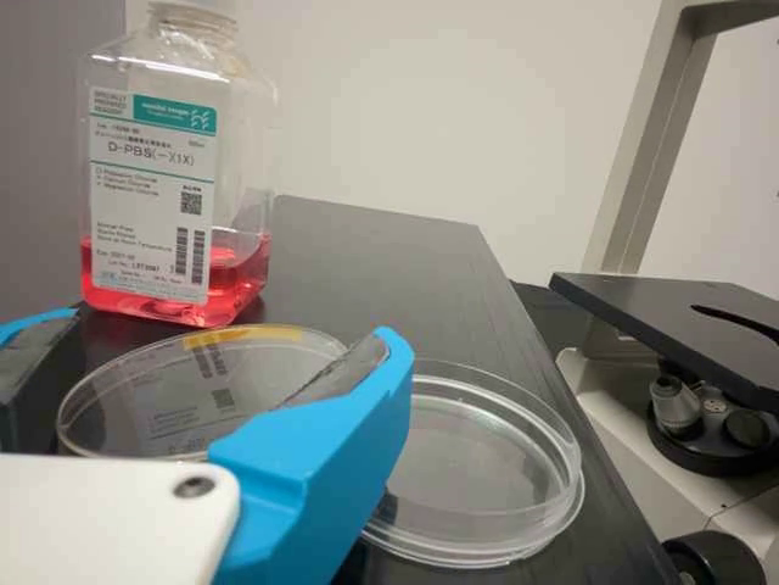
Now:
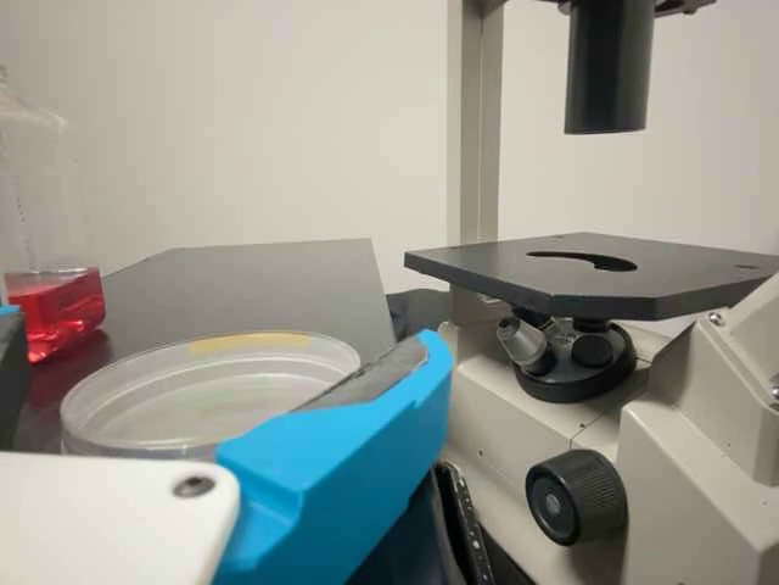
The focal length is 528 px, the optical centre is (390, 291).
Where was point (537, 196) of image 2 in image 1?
hidden
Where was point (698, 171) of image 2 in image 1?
out of view
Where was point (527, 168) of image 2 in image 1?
hidden
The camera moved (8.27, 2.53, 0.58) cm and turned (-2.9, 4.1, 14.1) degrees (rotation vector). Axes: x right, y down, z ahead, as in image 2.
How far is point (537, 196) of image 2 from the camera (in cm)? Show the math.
In image 1: hidden, so can't triangulate
Depth by eye ≈ 110.7 cm
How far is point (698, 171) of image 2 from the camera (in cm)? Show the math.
In image 1: out of view, so can't triangulate
Depth by eye ≈ 103.9 cm
